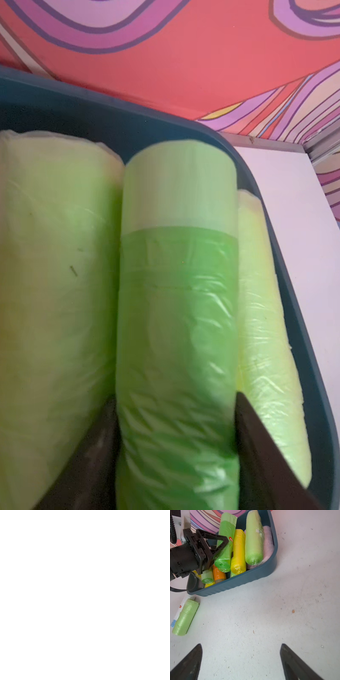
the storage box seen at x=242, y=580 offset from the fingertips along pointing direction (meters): 0.209
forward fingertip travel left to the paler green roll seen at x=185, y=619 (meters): 0.235
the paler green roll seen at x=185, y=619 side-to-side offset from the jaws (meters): 0.223 to the left
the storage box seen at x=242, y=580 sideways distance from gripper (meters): 0.001 to the right
